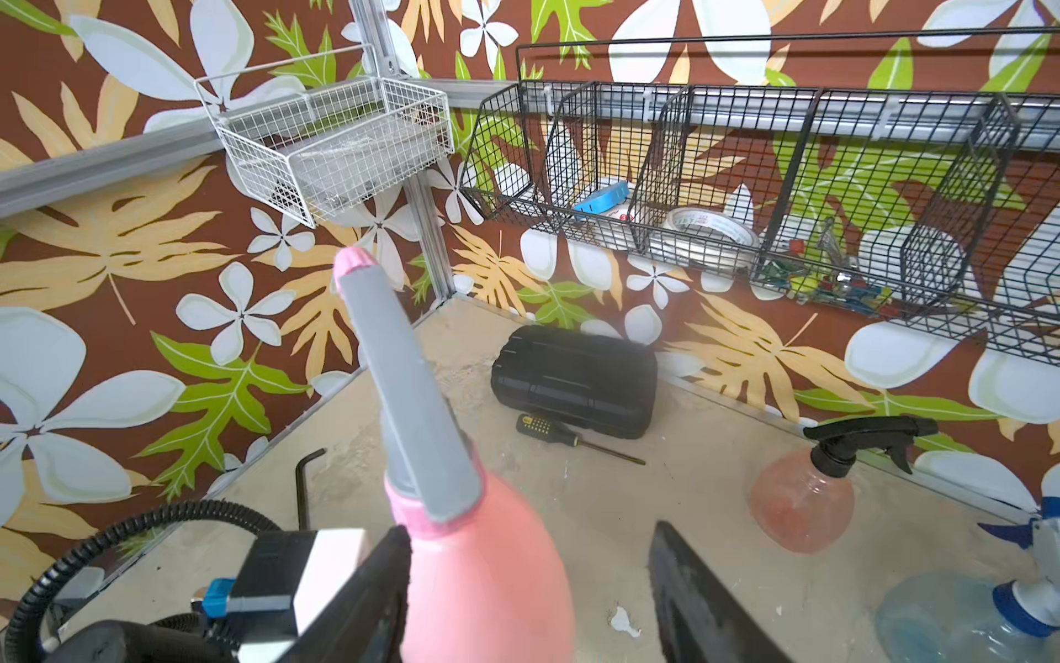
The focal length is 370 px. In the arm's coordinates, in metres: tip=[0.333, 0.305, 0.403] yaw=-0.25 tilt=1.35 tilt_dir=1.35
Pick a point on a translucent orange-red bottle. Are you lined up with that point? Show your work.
Translucent orange-red bottle: pixel (800, 498)
Where the gripper would land, going straight down: below the image
Offset right in the image ≈ 0.257 m
Offset up in the image ≈ 0.162 m
Image right, in the arm's axes = (cos(yaw), sin(yaw)) = (cos(-0.25), sin(-0.25)) = (0.969, -0.247)
Image up, in the arm's axes = (-sin(yaw), cos(yaw)) = (0.247, 0.969)
Move = offset right × image right + offset up × image up = 0.257 × (0.969, -0.247) + 0.162 × (0.247, 0.969) = (0.289, 0.093) m
New position = tip + move = (0.333, 0.305) + (0.289, 0.093) = (0.622, 0.398) m
Length of the move = √(0.289² + 0.093²) = 0.304 m
Lined up (within 0.02 m)? 0.304 ≥ 0.02, so no
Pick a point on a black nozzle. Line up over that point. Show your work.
Black nozzle: pixel (889, 433)
Where the gripper would land, going straight down: below the image
Offset right in the image ≈ 0.298 m
Offset up in the image ≈ 0.163 m
Image right, in the arm's axes = (cos(yaw), sin(yaw)) = (cos(-0.25), sin(-0.25)) = (0.969, -0.247)
Image up, in the arm's axes = (-sin(yaw), cos(yaw)) = (0.247, 0.969)
Move = offset right × image right + offset up × image up = 0.298 × (0.969, -0.247) + 0.163 × (0.247, 0.969) = (0.329, 0.084) m
New position = tip + move = (0.333, 0.305) + (0.329, 0.084) = (0.662, 0.389) m
Length of the move = √(0.329² + 0.084²) = 0.340 m
Already lined up (within 0.02 m)? 0.340 ≥ 0.02, so no
